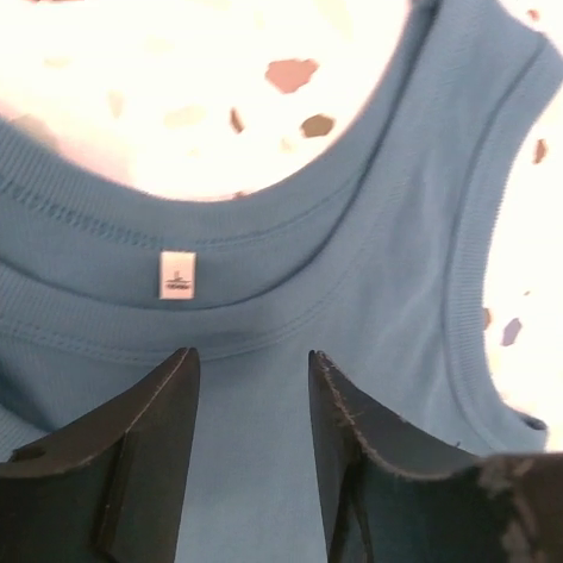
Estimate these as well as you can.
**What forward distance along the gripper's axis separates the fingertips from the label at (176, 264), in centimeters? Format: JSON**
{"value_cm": 3.2}

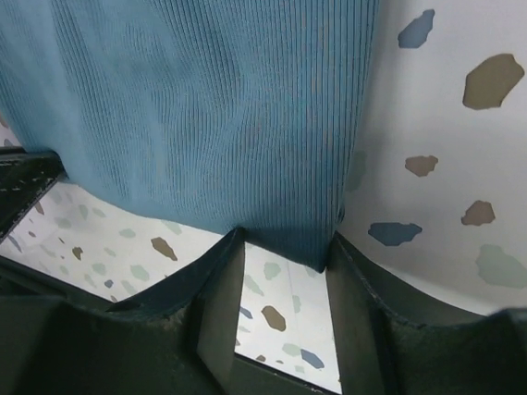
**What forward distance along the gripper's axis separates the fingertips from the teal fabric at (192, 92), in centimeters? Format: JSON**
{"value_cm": 3.5}

